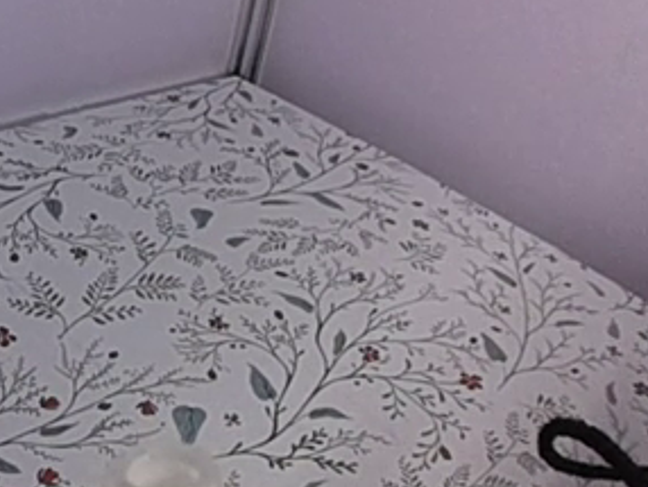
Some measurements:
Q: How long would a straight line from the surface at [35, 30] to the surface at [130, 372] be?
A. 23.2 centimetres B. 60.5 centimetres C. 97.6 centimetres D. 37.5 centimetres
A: D.
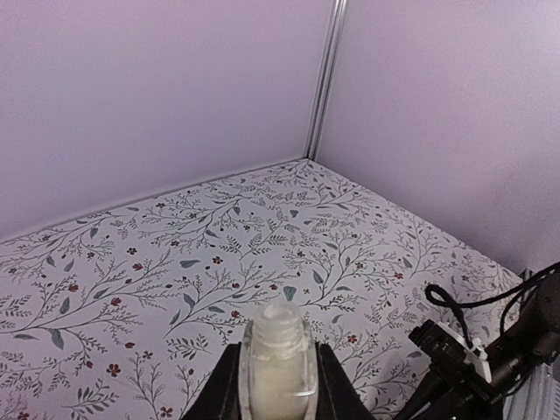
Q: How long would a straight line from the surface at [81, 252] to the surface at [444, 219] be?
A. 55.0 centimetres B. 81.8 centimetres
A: B.
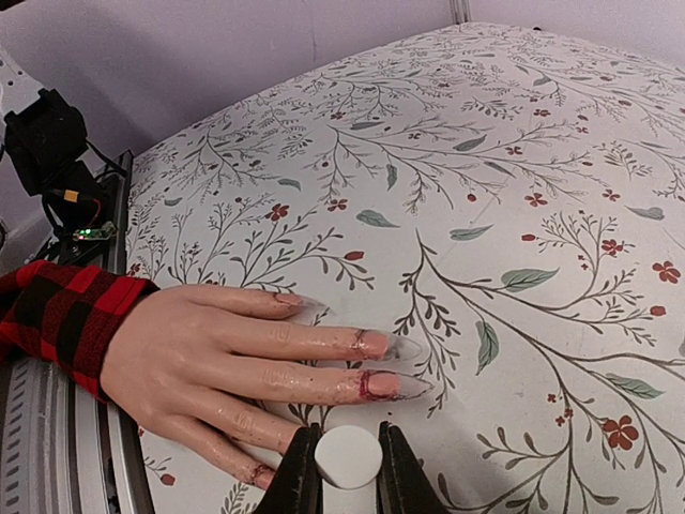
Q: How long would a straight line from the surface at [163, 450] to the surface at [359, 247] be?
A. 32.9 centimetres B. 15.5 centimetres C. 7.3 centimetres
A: B.
